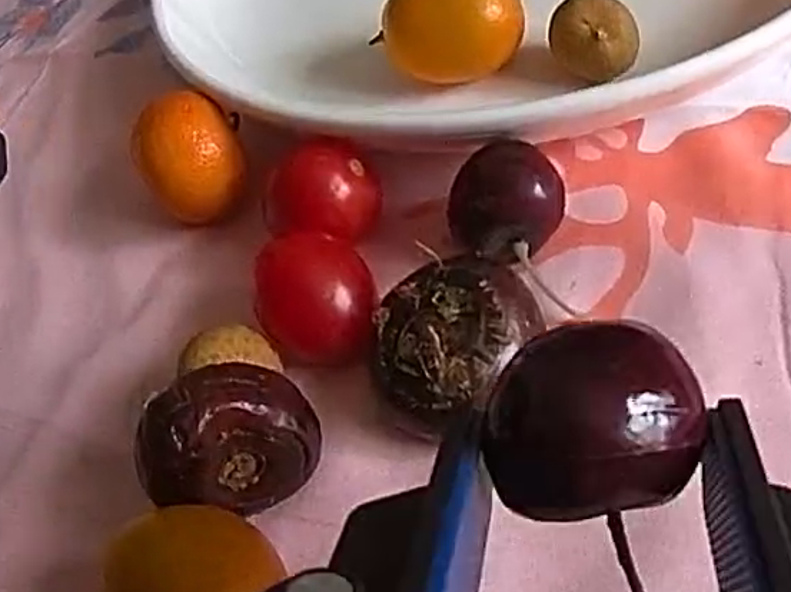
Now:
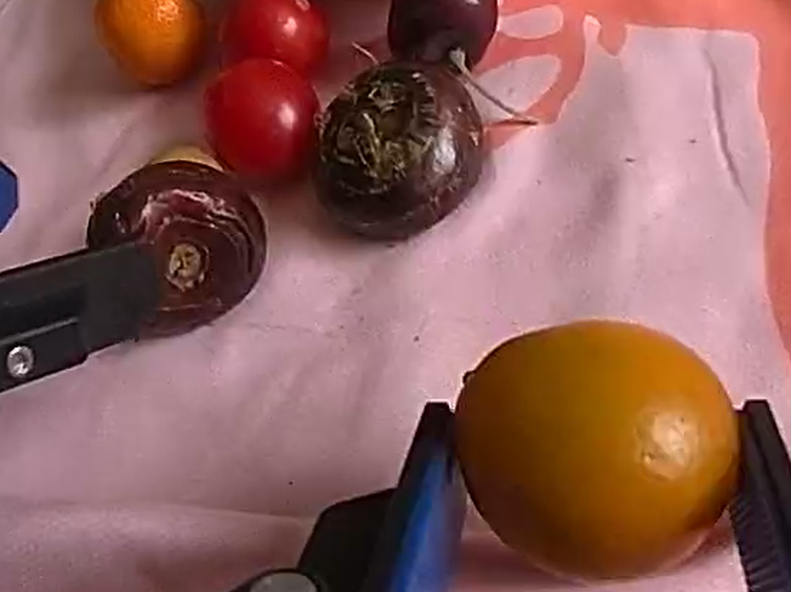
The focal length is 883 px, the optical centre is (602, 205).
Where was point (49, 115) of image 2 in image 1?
[77, 233]
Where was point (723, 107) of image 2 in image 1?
[790, 325]
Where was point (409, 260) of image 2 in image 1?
hidden
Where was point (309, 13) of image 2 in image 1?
[362, 176]
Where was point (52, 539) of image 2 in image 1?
out of view
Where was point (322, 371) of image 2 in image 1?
hidden
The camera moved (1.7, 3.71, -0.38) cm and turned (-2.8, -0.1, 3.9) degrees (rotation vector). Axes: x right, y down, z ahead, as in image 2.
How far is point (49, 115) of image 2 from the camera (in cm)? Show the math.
Match in image 1: (77, 233)
Lens distortion: too large to triangulate
Depth by eye ≈ 24.5 cm
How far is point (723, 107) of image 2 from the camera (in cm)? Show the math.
Match in image 1: (790, 325)
Lens distortion: small
With the camera's turn undone = (790, 325) rotated by (2.8, 0.1, -3.9) degrees = (797, 268)
Parallax in y = 268 − 107 = 161 px
Pixels from centre = 268 − 205 = 63 px
Depth = (focal length × move down − pixels from centre × move ahead) / parallax = (883 × 3.71 − 63 × (-0.38)) / 161 = (3275.93 − (-23.94)) / 161 = 3299.87 / 161 = 20.5 cm
